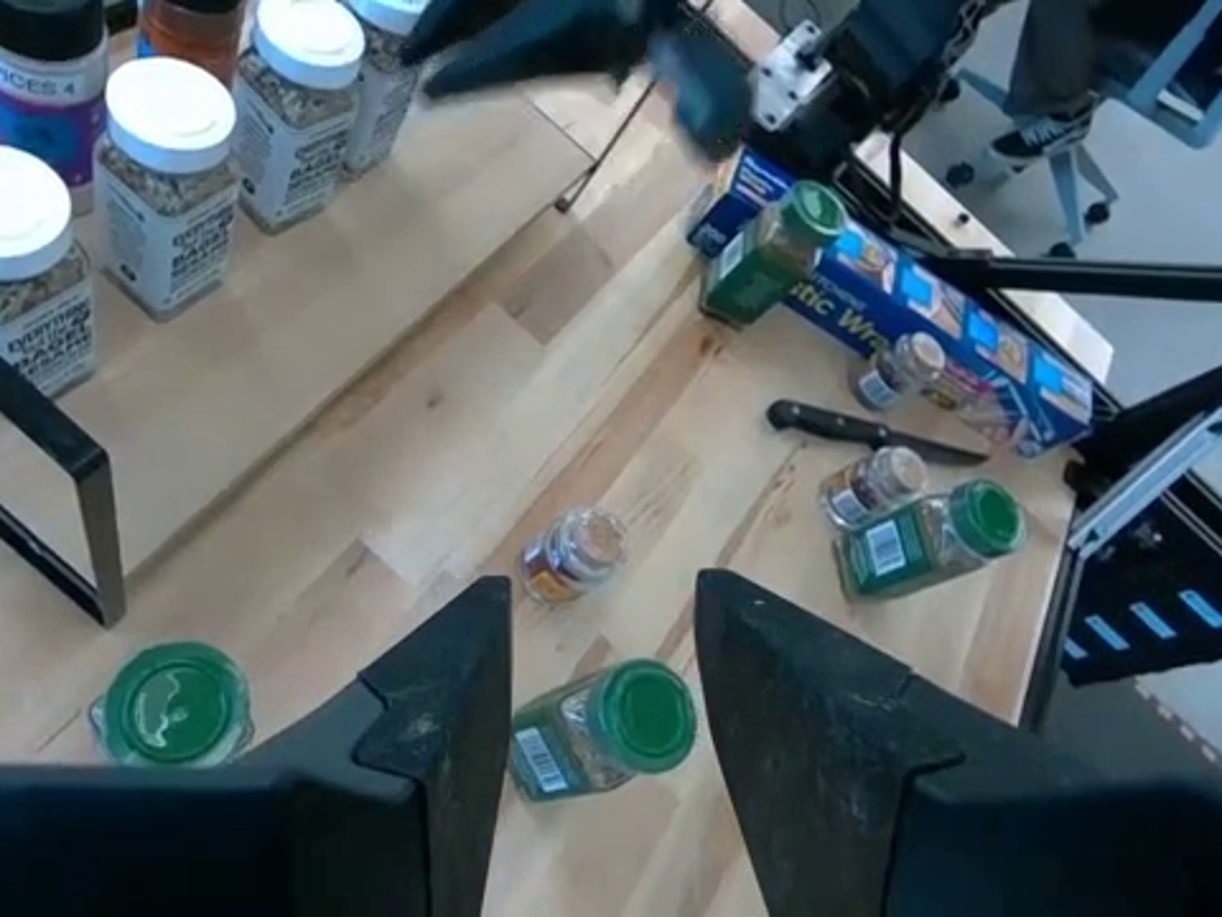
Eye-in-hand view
From this photo, how wide is the white-capped jar seen at (166,177)? Tell me briefly. Answer: I'd say 5.3 centimeters.
Need depth of the white-capped jar seen at (166,177) from the camera. Tell me briefly. Answer: About 30.7 centimeters from the camera.
Next: overall length of the white-capped jar seen at (166,177). Tell me briefly. Answer: I make the white-capped jar seen at (166,177) about 11.0 centimeters.
